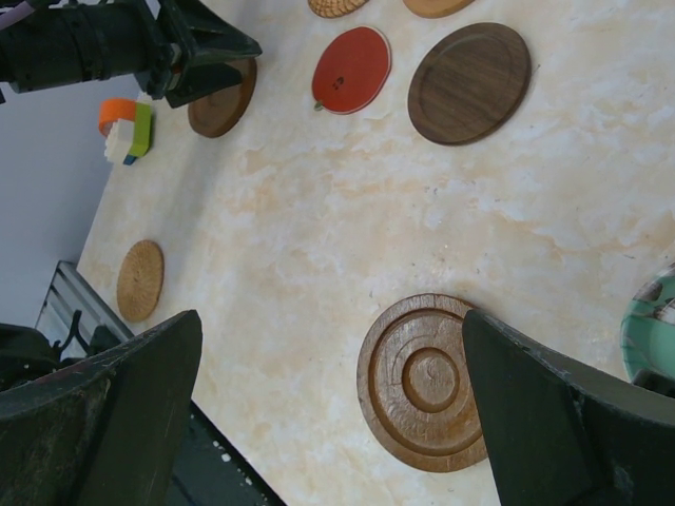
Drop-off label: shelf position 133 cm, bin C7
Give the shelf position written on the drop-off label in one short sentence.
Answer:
The shelf position is 133 cm.
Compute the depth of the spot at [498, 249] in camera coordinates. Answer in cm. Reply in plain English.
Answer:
About 28.6 cm from the camera.
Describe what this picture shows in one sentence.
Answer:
A view from between dark gripper fingers shows several round coasters spread over a pale marbled table, with part of another robot gripper at the upper left.
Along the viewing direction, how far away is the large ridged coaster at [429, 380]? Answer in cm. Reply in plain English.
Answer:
Roughly 29.2 cm from the viewpoint.
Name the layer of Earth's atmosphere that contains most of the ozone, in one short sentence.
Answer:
Most of the ozone is in the stratosphere.
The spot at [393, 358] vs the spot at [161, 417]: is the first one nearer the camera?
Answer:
No
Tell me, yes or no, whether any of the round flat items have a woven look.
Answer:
Yes, some look woven.
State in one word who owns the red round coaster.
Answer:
Unknown
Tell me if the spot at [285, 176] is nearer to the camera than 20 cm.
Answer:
No
